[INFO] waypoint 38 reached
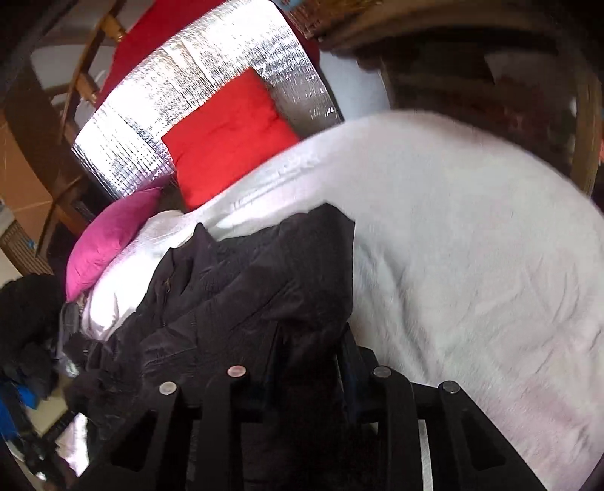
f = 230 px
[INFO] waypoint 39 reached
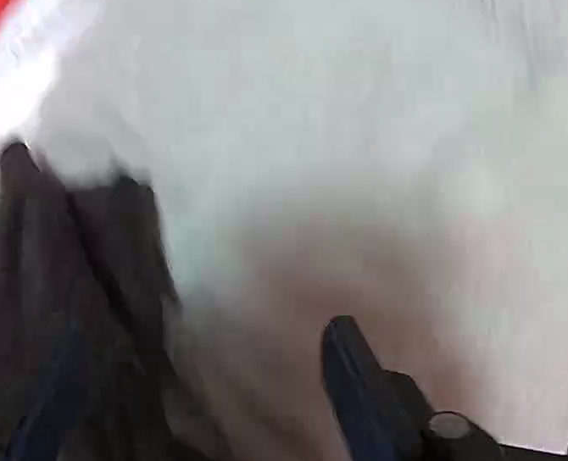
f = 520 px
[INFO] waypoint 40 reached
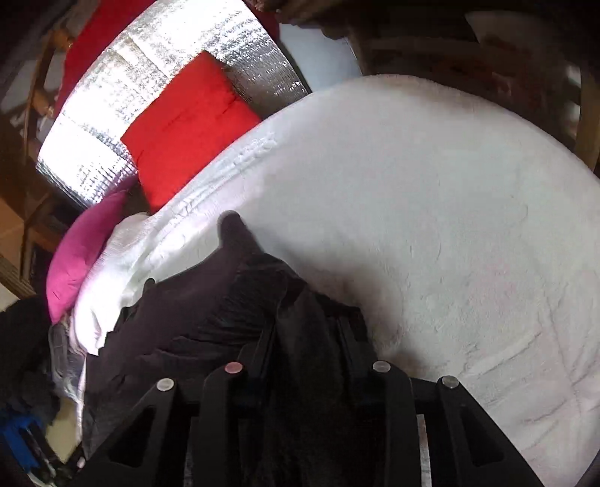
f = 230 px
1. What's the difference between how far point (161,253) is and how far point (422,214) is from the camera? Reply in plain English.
My estimate is 17.6 cm.
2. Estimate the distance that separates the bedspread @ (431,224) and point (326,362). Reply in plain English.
Around 11.2 cm.
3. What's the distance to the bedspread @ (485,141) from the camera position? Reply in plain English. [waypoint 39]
I'd say 20.4 cm.
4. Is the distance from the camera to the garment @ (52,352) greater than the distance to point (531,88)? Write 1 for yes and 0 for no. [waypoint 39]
0
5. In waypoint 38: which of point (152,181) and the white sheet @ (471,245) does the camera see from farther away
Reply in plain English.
That would be point (152,181).
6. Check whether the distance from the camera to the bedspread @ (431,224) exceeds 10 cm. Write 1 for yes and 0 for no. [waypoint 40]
1
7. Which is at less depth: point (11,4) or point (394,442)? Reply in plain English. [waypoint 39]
Point (394,442) is in front.
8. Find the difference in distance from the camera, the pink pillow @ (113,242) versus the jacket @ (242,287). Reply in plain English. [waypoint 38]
The pink pillow @ (113,242) is 25.8 cm farther back.
